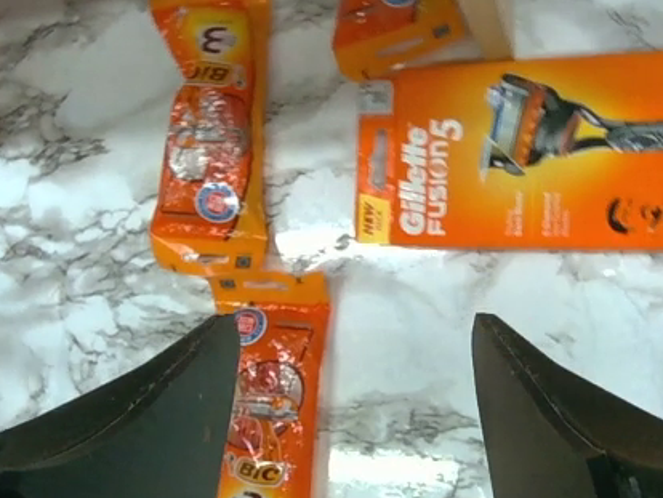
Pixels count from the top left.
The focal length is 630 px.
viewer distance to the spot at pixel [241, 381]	37.8 centimeters.
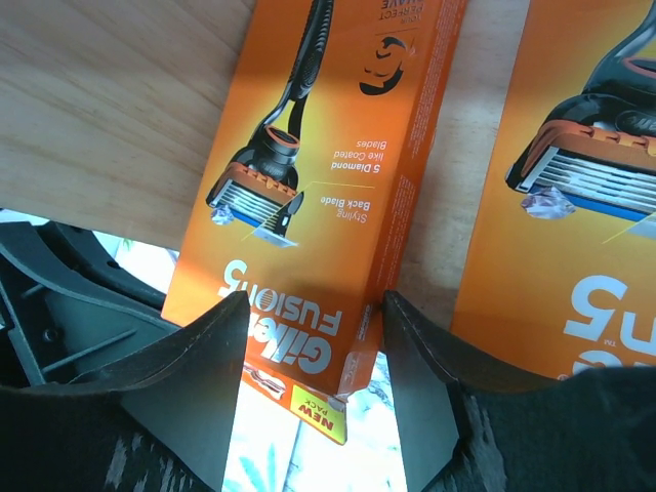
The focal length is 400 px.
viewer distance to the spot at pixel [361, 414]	38.5 centimeters.
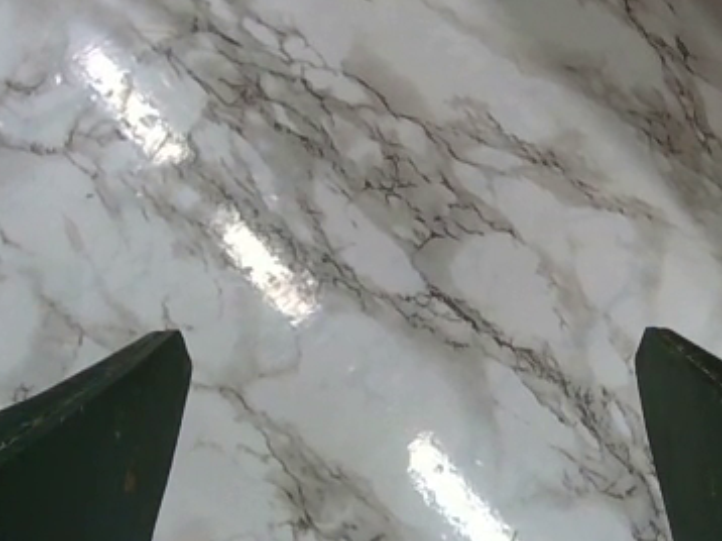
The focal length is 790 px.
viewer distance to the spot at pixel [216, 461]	37.0 centimeters.
